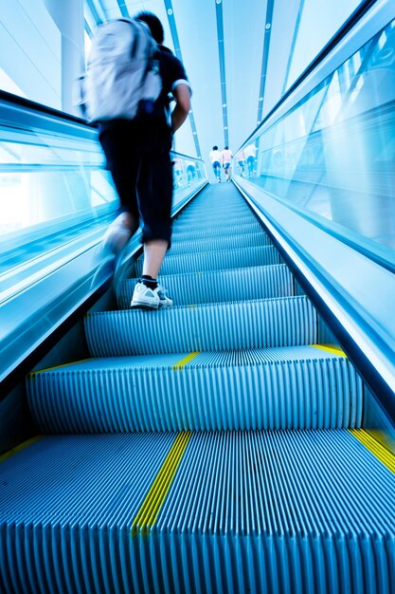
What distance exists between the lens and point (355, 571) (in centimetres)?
72

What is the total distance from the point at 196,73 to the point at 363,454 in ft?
59.9

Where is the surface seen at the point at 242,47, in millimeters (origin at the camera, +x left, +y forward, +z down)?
(-1892, 14188, -10566)

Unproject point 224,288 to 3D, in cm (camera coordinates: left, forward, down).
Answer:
(-19, 234, -6)

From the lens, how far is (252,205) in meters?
4.54

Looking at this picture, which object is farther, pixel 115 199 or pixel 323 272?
pixel 115 199

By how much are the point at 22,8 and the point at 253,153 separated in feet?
18.5

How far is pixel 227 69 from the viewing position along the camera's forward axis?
623 inches

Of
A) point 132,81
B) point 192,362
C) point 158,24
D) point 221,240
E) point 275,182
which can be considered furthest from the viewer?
point 275,182

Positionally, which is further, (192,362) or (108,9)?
(108,9)

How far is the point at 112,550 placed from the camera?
79 cm

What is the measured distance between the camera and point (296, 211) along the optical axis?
2.82m

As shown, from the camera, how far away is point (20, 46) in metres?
7.21

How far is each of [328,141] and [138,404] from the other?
2572 mm

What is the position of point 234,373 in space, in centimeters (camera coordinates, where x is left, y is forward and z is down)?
(-14, 130, 30)

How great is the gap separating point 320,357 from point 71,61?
8088mm

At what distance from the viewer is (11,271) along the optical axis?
1.78 m

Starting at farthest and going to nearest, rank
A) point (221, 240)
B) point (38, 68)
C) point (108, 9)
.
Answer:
point (108, 9)
point (38, 68)
point (221, 240)

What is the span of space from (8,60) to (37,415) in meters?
8.62

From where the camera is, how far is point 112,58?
1699 millimetres

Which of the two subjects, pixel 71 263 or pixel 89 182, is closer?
pixel 71 263

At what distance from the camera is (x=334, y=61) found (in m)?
1.80

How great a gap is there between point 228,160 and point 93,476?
14466mm
